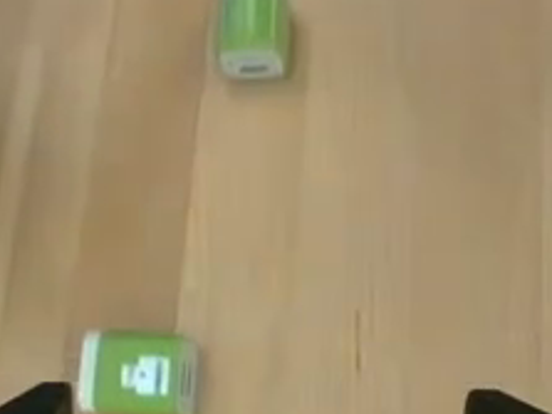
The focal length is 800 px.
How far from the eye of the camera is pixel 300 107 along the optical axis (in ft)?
1.147

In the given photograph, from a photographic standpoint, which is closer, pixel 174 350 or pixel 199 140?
pixel 174 350

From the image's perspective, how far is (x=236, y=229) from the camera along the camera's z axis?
33.5 cm

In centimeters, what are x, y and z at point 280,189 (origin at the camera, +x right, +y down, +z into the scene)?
(0.1, -0.7, 33.8)

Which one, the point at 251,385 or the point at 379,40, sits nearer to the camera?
the point at 251,385

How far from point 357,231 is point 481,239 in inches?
1.85

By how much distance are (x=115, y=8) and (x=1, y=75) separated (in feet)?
0.210

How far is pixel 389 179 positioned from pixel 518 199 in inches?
1.94

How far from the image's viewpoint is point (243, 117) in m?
0.353

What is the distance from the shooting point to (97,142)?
362 millimetres

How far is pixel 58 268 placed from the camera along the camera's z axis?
34.3 cm

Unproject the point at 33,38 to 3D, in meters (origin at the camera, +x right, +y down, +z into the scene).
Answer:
(-0.119, -0.082, 0.388)

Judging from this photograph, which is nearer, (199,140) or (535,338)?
(535,338)

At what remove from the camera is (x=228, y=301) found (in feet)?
1.065

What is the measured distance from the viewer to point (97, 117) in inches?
14.42

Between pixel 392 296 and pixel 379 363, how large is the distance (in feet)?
0.087

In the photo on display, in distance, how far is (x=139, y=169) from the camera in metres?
0.353

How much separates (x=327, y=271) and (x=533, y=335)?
0.079 metres

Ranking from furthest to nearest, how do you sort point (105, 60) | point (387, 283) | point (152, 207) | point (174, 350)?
1. point (105, 60)
2. point (152, 207)
3. point (387, 283)
4. point (174, 350)

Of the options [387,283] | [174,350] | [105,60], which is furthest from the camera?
[105,60]

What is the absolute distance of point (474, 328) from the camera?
1.002ft

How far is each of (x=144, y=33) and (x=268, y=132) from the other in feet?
0.266

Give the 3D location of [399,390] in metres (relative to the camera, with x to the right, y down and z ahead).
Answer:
(0.046, 0.069, 0.301)
